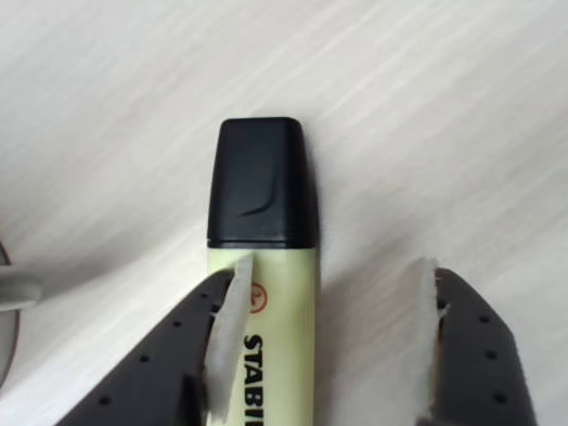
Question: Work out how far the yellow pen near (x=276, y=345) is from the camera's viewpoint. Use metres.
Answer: 0.128 metres.

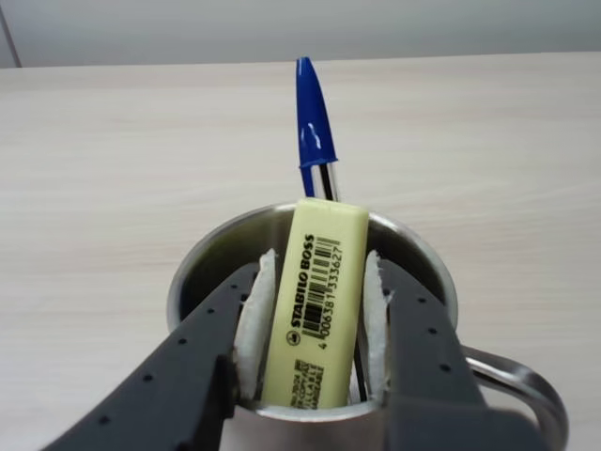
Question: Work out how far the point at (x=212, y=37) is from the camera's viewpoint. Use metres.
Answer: 0.515 metres.

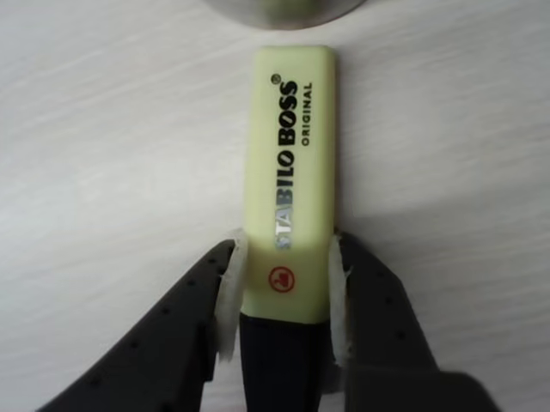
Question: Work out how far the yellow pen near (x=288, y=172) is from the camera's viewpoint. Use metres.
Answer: 0.111 metres.

